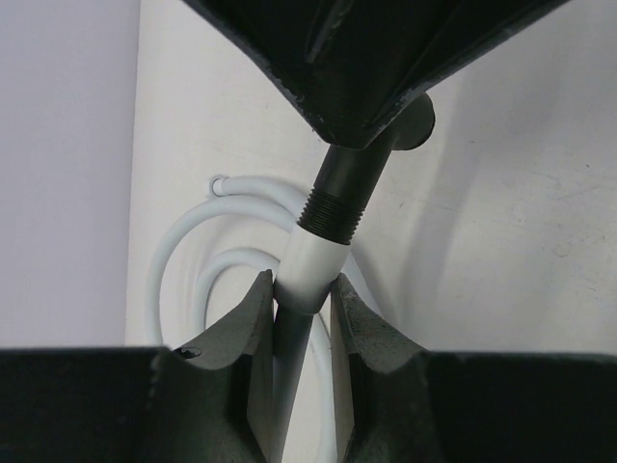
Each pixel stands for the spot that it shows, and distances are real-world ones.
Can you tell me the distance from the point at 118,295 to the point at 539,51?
0.624 m

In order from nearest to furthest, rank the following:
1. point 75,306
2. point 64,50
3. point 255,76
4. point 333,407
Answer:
1. point 333,407
2. point 255,76
3. point 64,50
4. point 75,306

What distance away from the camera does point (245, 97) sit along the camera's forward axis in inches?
12.59

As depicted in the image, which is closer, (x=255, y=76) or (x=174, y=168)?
(x=255, y=76)

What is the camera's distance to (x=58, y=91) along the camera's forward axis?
0.473 m

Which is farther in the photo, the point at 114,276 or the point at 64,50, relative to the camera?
the point at 114,276

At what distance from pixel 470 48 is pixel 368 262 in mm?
172

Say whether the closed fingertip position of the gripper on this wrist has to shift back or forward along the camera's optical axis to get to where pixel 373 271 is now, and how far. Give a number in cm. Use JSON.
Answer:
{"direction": "forward", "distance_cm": 7.5}

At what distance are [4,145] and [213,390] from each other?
21.78 inches

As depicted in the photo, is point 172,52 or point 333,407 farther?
point 172,52

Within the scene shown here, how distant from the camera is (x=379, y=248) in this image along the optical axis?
0.726 ft

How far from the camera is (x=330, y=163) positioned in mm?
120

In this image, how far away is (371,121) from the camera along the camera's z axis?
90mm

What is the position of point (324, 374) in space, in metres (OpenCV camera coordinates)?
(0.009, 0.090, 0.249)

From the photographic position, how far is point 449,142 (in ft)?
0.613

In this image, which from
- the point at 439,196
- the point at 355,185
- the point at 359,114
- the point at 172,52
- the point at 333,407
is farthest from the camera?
the point at 172,52

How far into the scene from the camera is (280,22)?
0.215 feet

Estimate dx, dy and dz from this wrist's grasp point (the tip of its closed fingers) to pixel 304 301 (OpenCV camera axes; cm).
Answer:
(-0.1, 0.5, -2.0)

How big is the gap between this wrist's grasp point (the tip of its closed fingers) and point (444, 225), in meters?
0.084

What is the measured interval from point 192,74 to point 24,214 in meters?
0.300

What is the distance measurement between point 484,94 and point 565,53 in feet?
0.109

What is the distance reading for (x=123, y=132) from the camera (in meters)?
0.537

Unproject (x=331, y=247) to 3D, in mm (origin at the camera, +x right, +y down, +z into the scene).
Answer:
(7, 3, 124)

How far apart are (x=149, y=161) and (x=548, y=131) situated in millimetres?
470

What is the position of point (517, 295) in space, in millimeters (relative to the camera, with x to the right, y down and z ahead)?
(91, 26, 165)

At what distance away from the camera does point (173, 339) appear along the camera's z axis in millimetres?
466

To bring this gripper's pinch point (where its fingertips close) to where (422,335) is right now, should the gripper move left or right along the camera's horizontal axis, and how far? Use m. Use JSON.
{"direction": "right", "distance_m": 0.061}
